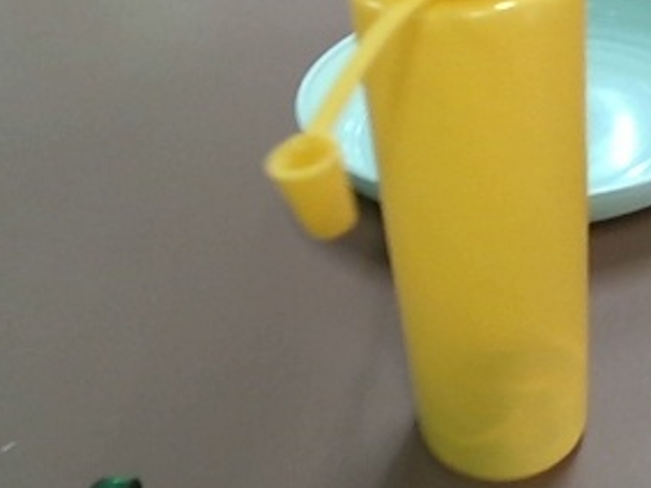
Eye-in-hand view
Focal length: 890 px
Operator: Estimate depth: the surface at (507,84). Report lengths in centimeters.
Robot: I'd estimate 16.4 centimetres.
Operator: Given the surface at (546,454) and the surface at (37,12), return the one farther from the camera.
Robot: It would be the surface at (37,12).
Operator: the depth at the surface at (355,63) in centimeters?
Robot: Close to 16.0 centimetres.
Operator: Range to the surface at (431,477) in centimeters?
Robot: Roughly 24.4 centimetres from the viewpoint.
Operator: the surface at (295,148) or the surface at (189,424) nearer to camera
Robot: The surface at (295,148).
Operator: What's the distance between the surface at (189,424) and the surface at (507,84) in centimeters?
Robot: Estimated: 16.0 centimetres.
